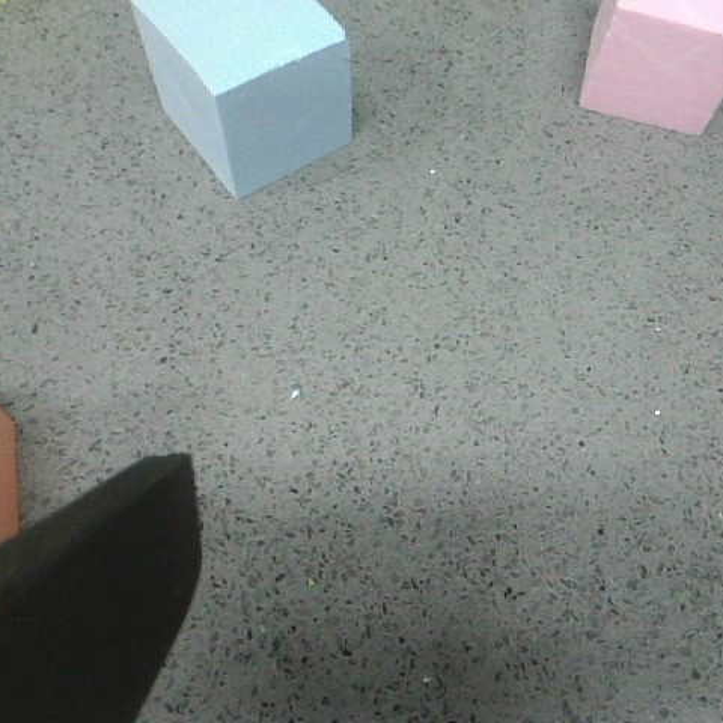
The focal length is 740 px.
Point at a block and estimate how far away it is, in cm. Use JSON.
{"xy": [252, 76], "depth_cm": 26.9}
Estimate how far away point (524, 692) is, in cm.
24.2
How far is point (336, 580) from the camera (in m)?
0.250
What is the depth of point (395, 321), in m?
0.298
